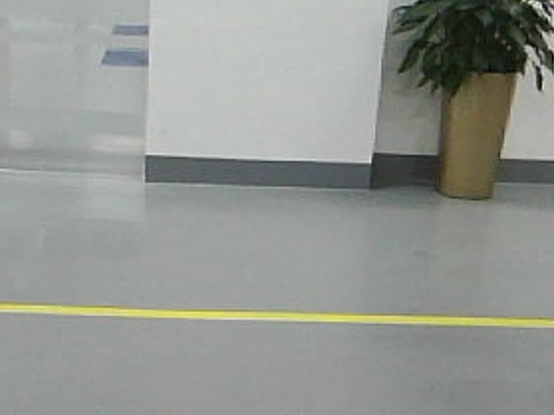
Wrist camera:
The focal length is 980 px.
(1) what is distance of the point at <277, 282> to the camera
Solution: 2.95 meters.
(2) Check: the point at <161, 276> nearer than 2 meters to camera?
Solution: Nope.
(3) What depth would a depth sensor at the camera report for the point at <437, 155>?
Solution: The depth is 4.32 meters.
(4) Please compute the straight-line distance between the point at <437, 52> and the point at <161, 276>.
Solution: It comes to 1.62 meters.
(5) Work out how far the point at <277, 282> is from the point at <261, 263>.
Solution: 0.18 meters
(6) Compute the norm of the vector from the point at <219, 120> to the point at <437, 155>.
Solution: Estimated: 0.99 meters.
